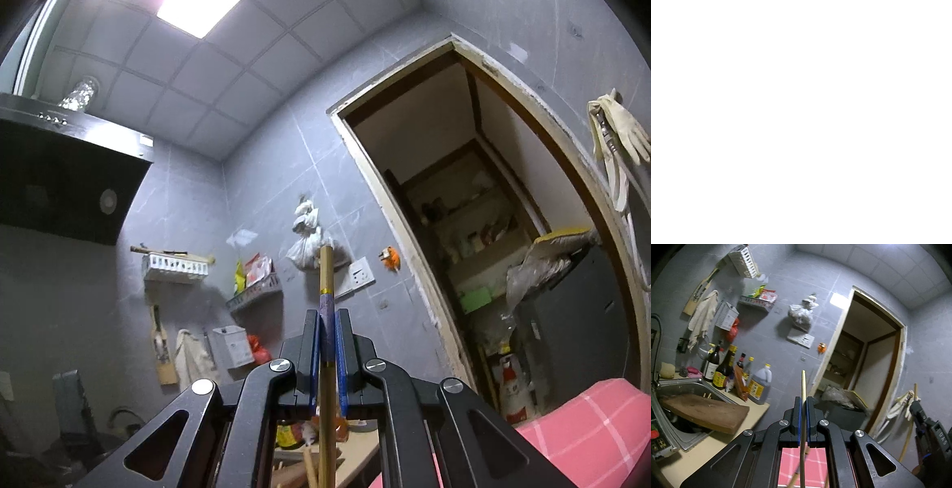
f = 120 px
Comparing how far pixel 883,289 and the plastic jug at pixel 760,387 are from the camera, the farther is pixel 883,289.
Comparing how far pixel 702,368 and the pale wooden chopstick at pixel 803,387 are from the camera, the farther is pixel 702,368.
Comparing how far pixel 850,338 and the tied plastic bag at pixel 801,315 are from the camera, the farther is pixel 850,338.
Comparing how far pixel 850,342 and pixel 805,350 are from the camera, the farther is pixel 850,342.
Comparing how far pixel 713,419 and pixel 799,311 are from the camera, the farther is pixel 799,311.
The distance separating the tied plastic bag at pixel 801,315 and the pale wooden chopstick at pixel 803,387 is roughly 25.8 inches.
